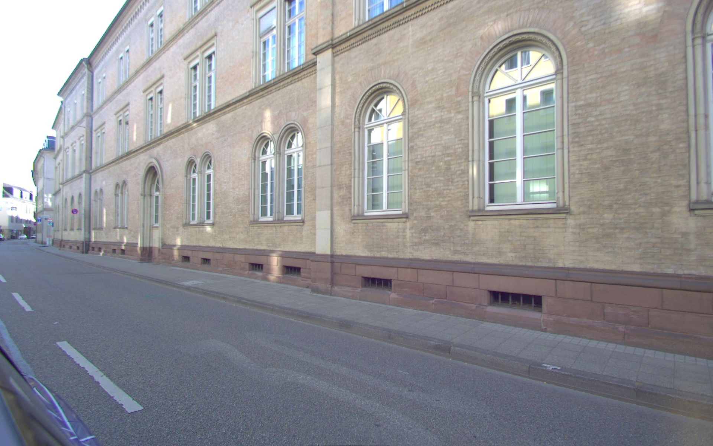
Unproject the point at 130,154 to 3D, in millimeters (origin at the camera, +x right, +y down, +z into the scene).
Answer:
(-12370, -3657, 20766)

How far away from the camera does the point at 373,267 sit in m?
7.89

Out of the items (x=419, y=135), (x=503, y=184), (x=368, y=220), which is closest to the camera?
(x=503, y=184)

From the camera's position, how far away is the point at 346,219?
338 inches

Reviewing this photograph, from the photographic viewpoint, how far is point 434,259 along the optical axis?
687 cm

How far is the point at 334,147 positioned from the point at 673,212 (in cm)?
638

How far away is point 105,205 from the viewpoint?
80.6 ft

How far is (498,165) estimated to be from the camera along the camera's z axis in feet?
22.6

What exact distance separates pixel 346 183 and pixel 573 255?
483 centimetres

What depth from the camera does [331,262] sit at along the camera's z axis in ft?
28.5

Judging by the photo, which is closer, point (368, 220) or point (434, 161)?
point (434, 161)

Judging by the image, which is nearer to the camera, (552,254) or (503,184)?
(552,254)

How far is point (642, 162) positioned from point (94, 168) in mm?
31730

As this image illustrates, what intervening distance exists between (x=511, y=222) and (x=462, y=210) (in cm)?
88

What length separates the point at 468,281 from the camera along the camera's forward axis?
6.34 metres

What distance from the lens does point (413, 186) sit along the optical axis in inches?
288

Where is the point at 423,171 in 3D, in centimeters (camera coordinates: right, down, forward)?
(140, -95, 715)

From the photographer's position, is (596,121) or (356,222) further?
(356,222)

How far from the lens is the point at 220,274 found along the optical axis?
1295 centimetres

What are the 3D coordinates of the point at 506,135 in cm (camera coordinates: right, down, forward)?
(284, -153, 678)

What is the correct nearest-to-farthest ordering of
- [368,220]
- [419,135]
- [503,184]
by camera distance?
[503,184], [419,135], [368,220]

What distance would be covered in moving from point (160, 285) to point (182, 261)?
13.7 feet

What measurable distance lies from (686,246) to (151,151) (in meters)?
20.4
